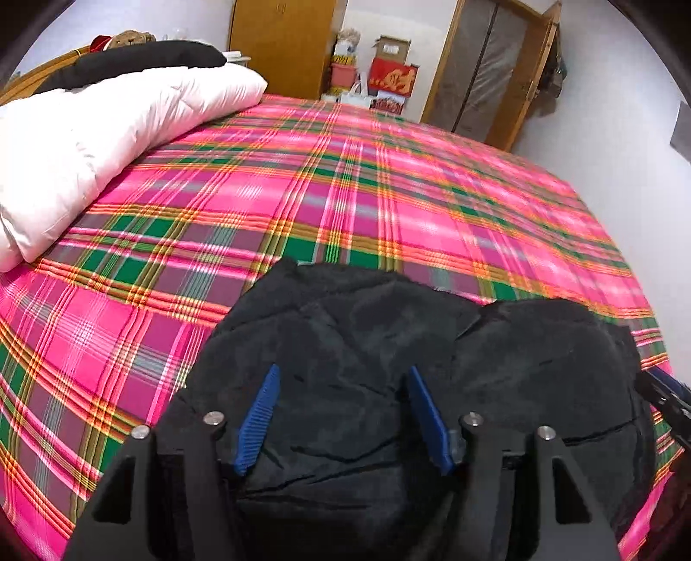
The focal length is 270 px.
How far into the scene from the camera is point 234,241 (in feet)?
0.941

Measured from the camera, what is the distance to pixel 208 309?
231mm

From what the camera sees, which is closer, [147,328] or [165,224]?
[147,328]

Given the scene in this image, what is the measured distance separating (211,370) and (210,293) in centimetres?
14.7

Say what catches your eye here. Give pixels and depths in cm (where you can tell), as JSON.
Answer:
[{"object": "plaid bedspread", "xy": [346, 194], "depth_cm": 38.4}, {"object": "folded black jacket", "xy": [372, 336]}, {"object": "white duvet", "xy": [99, 125]}]

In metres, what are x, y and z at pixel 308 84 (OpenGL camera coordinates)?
(-0.257, 1.636, -1.559)

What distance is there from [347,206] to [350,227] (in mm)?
49

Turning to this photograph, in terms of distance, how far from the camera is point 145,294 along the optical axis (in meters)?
0.224

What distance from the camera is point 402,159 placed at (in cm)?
54.0

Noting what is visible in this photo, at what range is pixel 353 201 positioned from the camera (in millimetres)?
375

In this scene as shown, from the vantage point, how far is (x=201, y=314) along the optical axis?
0.743ft

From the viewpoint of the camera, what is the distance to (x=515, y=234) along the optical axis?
425 millimetres

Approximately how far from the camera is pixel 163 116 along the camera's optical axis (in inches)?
14.74

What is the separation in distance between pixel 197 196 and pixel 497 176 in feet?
2.512

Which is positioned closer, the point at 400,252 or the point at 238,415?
the point at 238,415

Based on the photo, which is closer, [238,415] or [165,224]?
[238,415]

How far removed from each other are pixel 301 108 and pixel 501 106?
252.6cm

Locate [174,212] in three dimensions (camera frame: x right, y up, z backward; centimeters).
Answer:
(-23.2, 11.7, -30.2)
